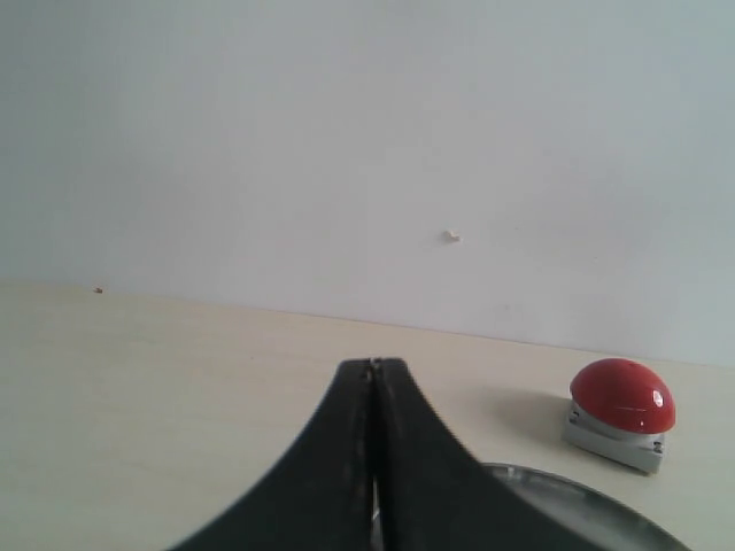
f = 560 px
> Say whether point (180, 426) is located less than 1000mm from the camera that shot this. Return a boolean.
true
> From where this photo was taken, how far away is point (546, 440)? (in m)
0.516m
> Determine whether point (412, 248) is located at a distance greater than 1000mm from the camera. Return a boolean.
false
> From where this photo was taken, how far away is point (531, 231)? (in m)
0.654m
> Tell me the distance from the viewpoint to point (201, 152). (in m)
0.591m
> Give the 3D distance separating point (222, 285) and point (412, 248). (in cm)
22.2cm
